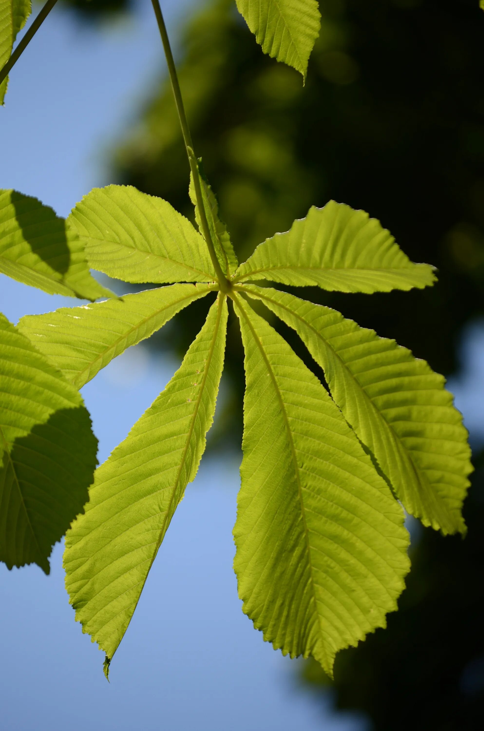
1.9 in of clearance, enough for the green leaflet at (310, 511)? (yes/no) no
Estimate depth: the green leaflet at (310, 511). Maybe 13.5 in.
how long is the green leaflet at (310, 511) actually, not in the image Roughly 6.7 in at its longest.
